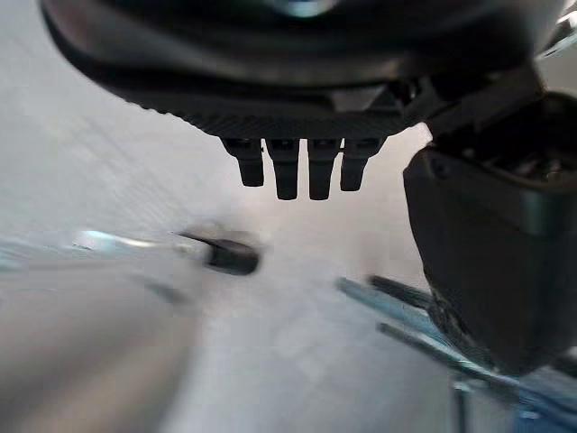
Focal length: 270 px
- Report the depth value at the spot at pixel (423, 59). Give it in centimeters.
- roughly 4.7 cm
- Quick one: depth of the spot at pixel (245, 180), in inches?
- roughly 6.6 in
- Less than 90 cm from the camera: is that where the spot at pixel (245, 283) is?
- yes
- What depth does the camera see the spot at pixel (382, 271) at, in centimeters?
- roughly 64.0 cm
